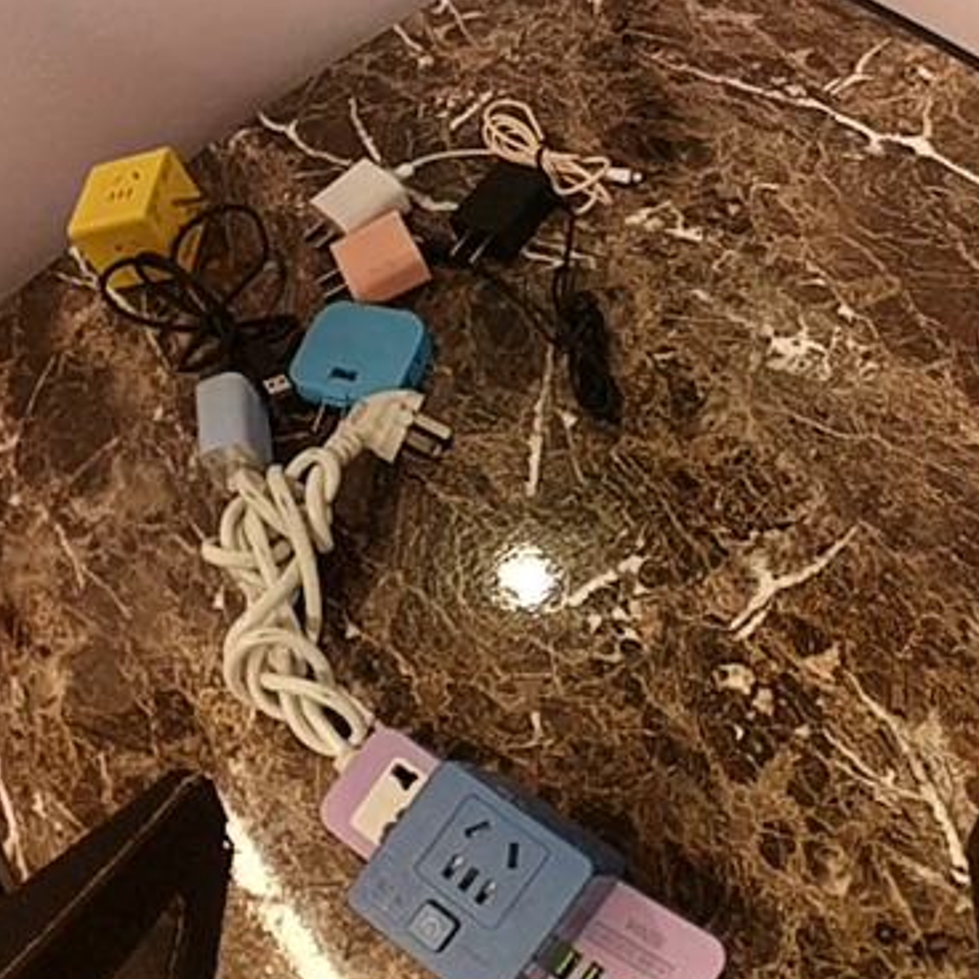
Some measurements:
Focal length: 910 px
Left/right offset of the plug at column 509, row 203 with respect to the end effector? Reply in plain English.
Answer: Centering the tool tip on the plug at column 509, row 203 calls for a sideways translation of 4.9 cm left.
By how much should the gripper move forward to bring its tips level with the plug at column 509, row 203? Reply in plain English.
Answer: The approach depth from the fingertips to the plug at column 509, row 203 is about 40.3 cm.
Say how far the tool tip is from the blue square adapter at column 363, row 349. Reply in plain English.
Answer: Straight-line range from the fingertips to the blue square adapter at column 363, row 349: 37.6 cm.
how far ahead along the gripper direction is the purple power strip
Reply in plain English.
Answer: The forward offset of the purple power strip from the gripper's fingertips along the gripper's axis is 9.9 cm.
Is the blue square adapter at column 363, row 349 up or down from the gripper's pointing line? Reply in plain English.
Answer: In gripper coordinates, pointing straight at the blue square adapter at column 363, row 349 requires the gripper to move down.
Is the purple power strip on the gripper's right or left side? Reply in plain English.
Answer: The lateral correction needed for the purple power strip is to the right.
